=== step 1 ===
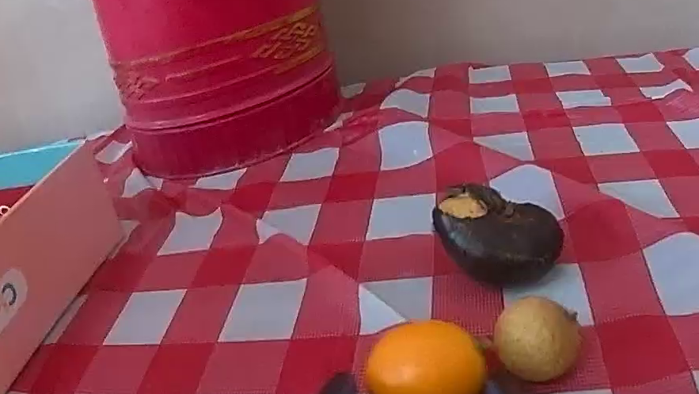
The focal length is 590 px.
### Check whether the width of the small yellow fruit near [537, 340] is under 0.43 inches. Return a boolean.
false

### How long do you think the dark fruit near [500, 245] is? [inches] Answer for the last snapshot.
1.9 inches

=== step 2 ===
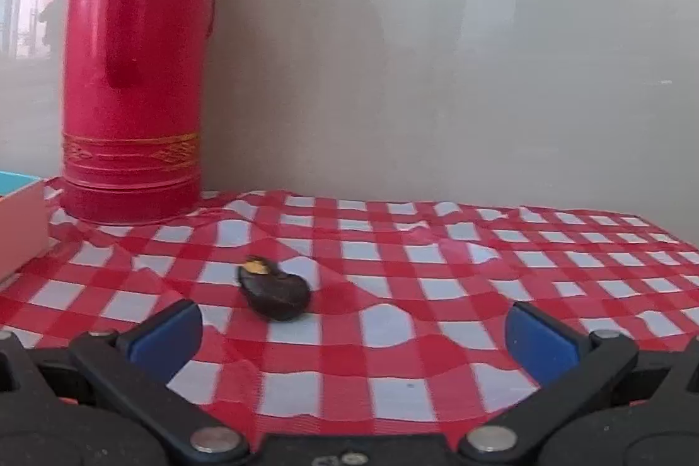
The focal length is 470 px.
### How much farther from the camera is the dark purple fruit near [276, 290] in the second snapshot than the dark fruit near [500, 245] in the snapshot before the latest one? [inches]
2.8 inches

